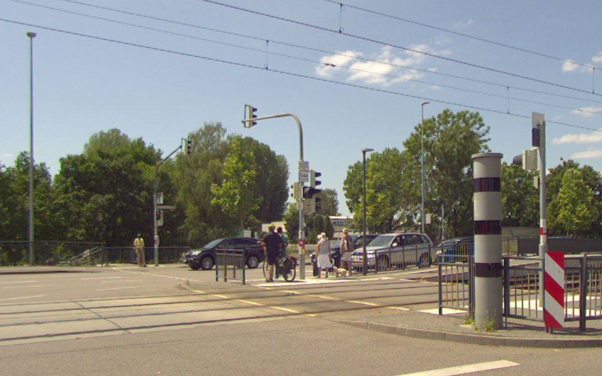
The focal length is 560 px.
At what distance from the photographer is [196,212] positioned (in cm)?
6441

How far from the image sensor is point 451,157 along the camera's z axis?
6829 centimetres

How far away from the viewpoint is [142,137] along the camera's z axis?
3174 inches

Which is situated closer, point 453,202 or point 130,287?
point 130,287

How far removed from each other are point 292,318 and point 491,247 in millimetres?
3225

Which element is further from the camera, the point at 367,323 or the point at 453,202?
the point at 453,202

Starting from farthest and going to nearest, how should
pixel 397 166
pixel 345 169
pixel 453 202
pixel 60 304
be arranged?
pixel 345 169 > pixel 397 166 > pixel 453 202 > pixel 60 304

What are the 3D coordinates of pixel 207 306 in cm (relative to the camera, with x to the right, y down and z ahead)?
(-171, 211, 1030)

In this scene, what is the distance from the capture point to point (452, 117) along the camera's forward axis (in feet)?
216

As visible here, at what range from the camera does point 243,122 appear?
75.8ft

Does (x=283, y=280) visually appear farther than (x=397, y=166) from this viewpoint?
No

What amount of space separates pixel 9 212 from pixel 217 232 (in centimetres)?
2009

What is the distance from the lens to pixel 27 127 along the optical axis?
1248 inches

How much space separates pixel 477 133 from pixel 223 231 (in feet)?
103

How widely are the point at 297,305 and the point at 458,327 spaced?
3647 millimetres

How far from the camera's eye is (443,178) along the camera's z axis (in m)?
65.0

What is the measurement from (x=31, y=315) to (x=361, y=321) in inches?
216

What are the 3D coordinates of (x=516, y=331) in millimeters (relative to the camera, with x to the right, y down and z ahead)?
(2853, 1825, 7134)

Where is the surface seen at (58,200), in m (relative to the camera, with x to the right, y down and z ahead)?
(-23.47, 1.26, 56.13)

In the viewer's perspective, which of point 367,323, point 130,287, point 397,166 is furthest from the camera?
point 397,166

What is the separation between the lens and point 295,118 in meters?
18.9

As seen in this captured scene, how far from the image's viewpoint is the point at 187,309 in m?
9.77

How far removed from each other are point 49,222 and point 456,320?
5397 centimetres
